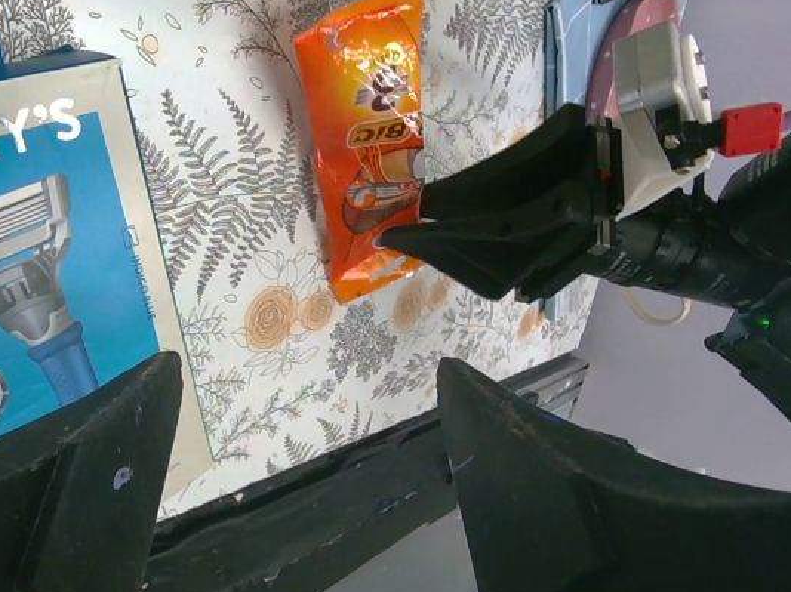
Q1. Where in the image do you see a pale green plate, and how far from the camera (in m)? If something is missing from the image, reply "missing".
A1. missing

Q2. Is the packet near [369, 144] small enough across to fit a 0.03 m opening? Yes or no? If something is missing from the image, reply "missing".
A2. No

